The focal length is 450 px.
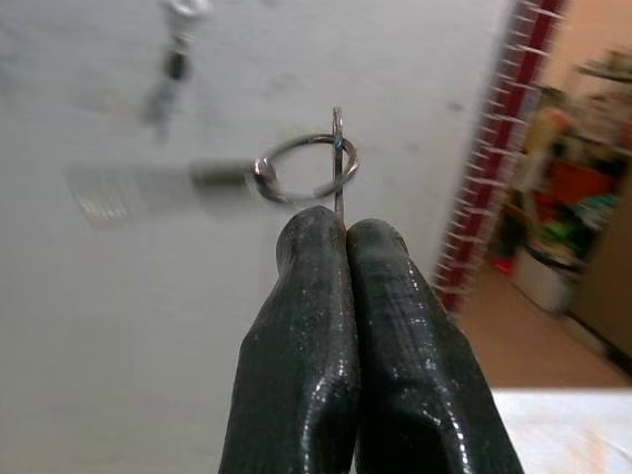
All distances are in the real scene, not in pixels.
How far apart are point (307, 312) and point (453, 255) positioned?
2.476 feet

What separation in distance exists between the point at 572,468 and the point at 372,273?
0.932ft

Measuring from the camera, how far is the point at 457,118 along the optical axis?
719 millimetres

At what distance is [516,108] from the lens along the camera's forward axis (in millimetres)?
699

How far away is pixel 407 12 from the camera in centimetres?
63.6

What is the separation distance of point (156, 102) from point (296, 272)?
60.1 cm

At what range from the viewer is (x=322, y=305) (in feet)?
0.22

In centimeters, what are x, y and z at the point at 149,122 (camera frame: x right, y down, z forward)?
(-22.9, -15.7, 61.1)

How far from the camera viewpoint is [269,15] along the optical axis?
59.3 centimetres

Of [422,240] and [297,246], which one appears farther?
[422,240]

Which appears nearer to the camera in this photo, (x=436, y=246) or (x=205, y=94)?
(x=205, y=94)

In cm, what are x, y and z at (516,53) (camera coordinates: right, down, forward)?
(30.1, -27.5, 66.9)

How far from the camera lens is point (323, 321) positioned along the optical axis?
0.06 m

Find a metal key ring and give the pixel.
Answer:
(306, 168)

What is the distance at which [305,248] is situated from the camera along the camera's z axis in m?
0.08

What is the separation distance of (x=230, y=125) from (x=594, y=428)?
1.749 feet

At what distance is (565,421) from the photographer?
316 mm
